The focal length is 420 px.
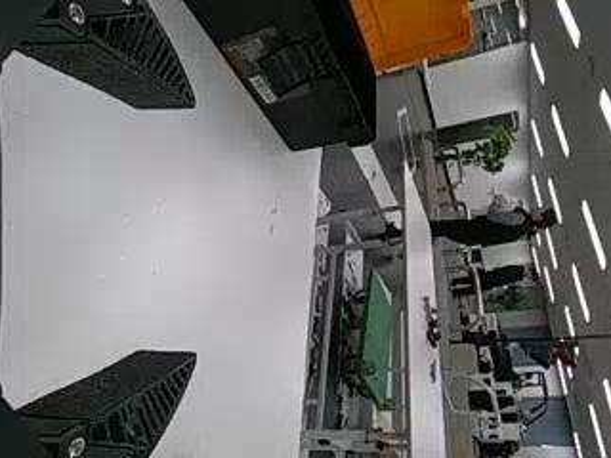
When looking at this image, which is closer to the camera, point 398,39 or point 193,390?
point 193,390

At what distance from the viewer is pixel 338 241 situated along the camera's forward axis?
300.6 cm

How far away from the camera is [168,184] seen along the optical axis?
0.442 meters

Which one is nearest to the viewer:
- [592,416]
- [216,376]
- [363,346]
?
[216,376]

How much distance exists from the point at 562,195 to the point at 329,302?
25.938ft

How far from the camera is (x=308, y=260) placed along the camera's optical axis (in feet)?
2.321

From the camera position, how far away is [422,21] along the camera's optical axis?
692 mm

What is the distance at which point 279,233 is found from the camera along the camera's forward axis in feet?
2.072

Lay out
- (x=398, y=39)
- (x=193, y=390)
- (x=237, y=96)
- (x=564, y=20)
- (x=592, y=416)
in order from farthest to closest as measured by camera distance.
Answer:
(x=592, y=416)
(x=564, y=20)
(x=398, y=39)
(x=237, y=96)
(x=193, y=390)

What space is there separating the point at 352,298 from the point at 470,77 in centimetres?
765.4

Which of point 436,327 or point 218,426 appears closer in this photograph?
point 218,426

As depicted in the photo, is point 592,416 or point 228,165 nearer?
point 228,165

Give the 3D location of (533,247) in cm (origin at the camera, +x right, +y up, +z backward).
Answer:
(591.5, -47.3, -1018.7)

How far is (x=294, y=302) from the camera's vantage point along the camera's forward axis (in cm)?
63.6

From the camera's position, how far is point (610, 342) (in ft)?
20.507

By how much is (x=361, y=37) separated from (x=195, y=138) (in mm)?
360

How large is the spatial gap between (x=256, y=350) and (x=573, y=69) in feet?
24.273

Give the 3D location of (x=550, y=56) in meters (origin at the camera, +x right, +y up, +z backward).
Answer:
(4.601, 3.255, -7.295)

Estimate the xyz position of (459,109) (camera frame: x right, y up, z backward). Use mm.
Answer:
(3631, 2824, -9449)

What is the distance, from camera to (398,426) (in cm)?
322.1

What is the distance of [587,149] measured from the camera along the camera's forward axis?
591.1cm

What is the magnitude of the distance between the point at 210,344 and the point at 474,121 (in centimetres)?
1037.1

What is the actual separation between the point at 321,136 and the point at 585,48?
654.4cm
